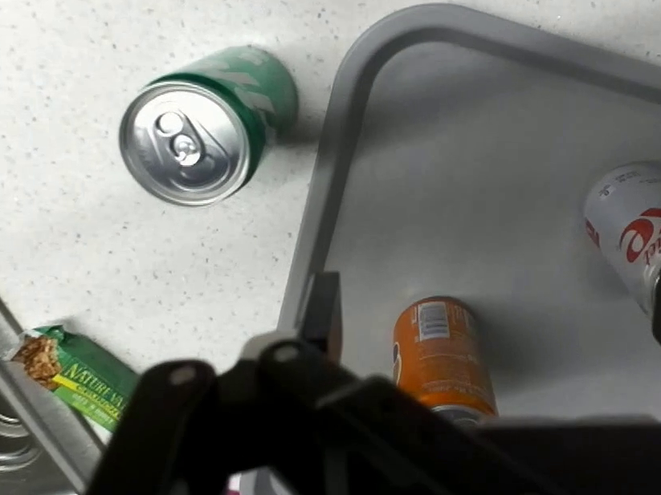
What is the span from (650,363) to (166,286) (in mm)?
335

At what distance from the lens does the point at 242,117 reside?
9.46 inches

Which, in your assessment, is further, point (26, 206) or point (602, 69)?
point (26, 206)

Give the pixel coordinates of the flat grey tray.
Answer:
(479, 104)

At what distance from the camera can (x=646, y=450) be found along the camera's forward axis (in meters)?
0.088

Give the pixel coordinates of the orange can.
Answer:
(441, 349)

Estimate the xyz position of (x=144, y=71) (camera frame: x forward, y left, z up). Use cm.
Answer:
(34.1, 10.4, 9.9)

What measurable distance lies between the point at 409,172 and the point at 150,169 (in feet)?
0.523

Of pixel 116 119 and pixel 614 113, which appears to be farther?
pixel 116 119

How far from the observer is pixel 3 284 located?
1.351 feet

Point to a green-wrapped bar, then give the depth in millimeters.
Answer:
(81, 376), 405 millimeters

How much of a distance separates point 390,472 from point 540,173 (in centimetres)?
29.6

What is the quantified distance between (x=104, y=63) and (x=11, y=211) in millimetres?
117

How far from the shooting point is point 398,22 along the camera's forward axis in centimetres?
31.0

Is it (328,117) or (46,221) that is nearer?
(328,117)

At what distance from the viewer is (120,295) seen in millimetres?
407

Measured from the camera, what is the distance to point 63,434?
464 millimetres

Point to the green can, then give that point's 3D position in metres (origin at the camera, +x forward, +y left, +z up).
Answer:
[259,88], at (0.270, 0.032, 0.072)

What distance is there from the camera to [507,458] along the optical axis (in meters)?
0.078

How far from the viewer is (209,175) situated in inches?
9.82

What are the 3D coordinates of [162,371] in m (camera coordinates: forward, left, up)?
(0.112, 0.030, -0.023)
